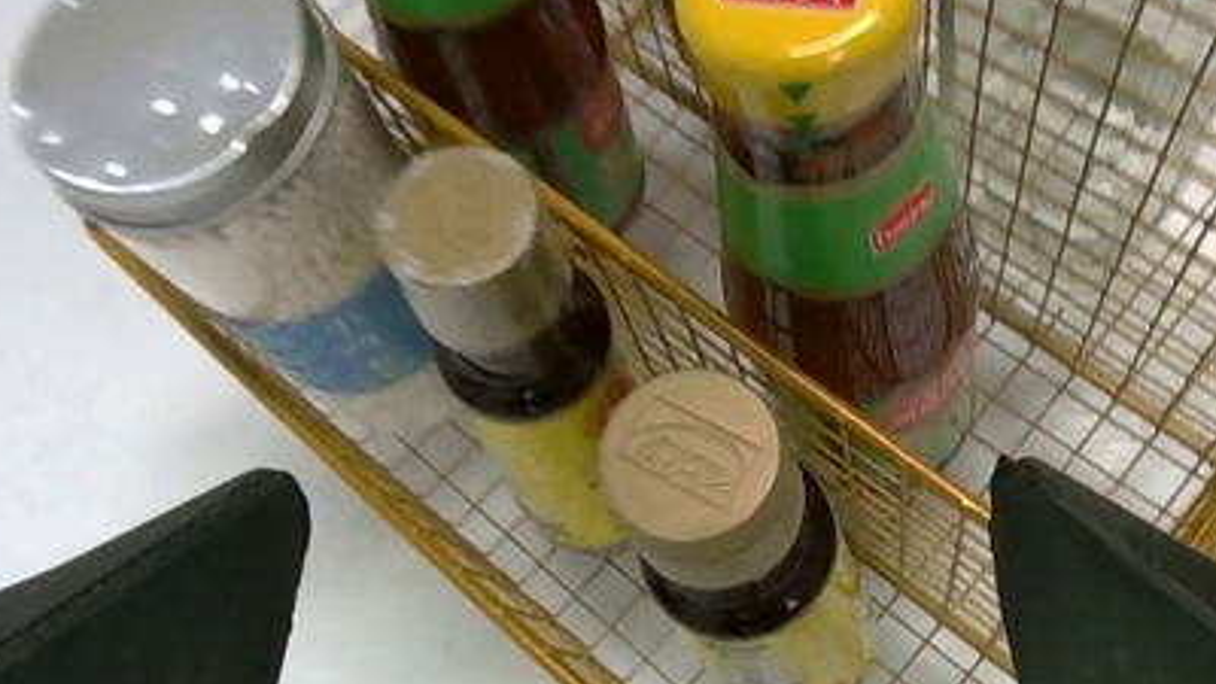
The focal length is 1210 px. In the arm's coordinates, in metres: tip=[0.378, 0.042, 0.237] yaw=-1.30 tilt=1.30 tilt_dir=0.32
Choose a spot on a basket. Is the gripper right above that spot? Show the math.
Basket: pixel (1199, 378)
Going straight down, the gripper lands at: (680, 536)
Gap right in the image ≈ 0.118 m
Gap up in the image ≈ 0.086 m
Image right, in the arm's axes = (cos(yaw), sin(yaw)) = (cos(-1.30), sin(-1.30)) = (0.267, -0.964)
Image up, in the arm's axes = (-sin(yaw), cos(yaw)) = (0.964, 0.267)
Move = gap right × image right + gap up × image up = 0.118 × (0.267, -0.964) + 0.086 × (0.964, 0.267) = (0.114, -0.091) m
Target = tip + move = (0.378, 0.042) + (0.114, -0.091) = (0.492, -0.049) m
Length of the move = √(0.114² + (-0.091)²) = 0.146 m
Lined up (within 0.02 m)? 0.146 ≥ 0.02, so no
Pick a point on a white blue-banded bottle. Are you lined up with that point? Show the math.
White blue-banded bottle: pixel (190, 110)
Going straight down, the gripper lands at: (680, 536)
Gap right in the image ≈ -0.089 m
Gap up in the image ≈ 0.083 m
Image right, in the arm's axes = (cos(yaw), sin(yaw)) = (cos(-1.30), sin(-1.30)) = (0.267, -0.964)
Image up, in the arm's axes = (-sin(yaw), cos(yaw)) = (0.964, 0.267)
Move = gap right × image right + gap up × image up = -0.089 × (0.267, -0.964) + 0.083 × (0.964, 0.267) = (0.056, 0.108) m
Target = tip + move = (0.378, 0.042) + (0.056, 0.108) = (0.434, 0.150) m
Length of the move = √(0.056² + 0.108²) = 0.122 m
Lined up (within 0.02 m)? 0.122 ≥ 0.02, so no
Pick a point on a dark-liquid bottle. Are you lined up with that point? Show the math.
Dark-liquid bottle: pixel (481, 4)
Going straight down, the gripper lands at: (680, 536)
Gap right in the image ≈ -0.043 m
Gap up in the image ≈ 0.115 m
Image right, in the arm's axes = (cos(yaw), sin(yaw)) = (cos(-1.30), sin(-1.30)) = (0.267, -0.964)
Image up, in the arm's axes = (-sin(yaw), cos(yaw)) = (0.964, 0.267)
Move = gap right × image right + gap up × image up = -0.043 × (0.267, -0.964) + 0.115 × (0.964, 0.267) = (0.099, 0.072) m
Target = tip + move = (0.378, 0.042) + (0.099, 0.072) = (0.477, 0.114) m
Length of the move = √(0.099² + 0.072²) = 0.122 m
Lined up (within 0.02 m)? 0.122 ≥ 0.02, so no
